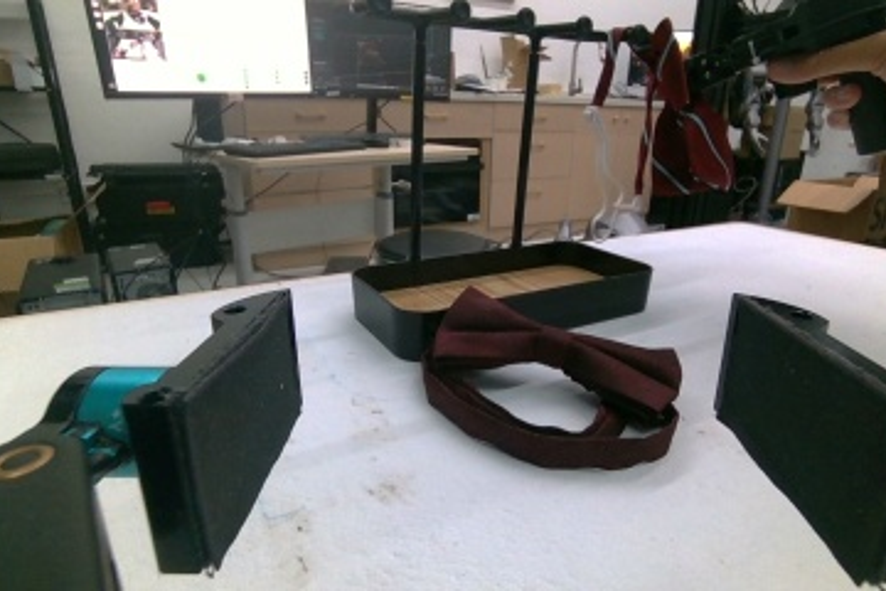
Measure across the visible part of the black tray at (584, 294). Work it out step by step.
Physical size: about 19.8 cm
Edge pixels: (358, 317), (648, 279)
Apparent size = sqrt((648 - 358)^2 + (317 - 279)^2) = 292 px
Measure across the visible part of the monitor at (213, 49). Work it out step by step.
Physical size: about 58.5 cm
Edge pixels: (94, 49), (308, 49)
Apparent size = 308 - 94 = 214 px
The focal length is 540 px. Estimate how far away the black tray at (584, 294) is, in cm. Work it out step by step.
Distance = focal length * physical size / apparent size = 540 * 19.8 / 292 = 36.6 cm
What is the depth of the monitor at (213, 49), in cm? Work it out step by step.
Distance = focal length * physical size / apparent size = 540 * 58.5 / 214 = 147.6 cm
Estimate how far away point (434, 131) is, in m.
2.60
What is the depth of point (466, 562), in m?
0.17
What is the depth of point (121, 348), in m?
0.31
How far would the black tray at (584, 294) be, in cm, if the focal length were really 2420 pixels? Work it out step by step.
Distance = focal length * physical size / apparent size = 2420 * 19.8 / 292 = 164.1 cm
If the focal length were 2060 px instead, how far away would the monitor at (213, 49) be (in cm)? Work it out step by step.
Distance = focal length * physical size / apparent size = 2060 * 58.5 / 214 = 563.1 cm
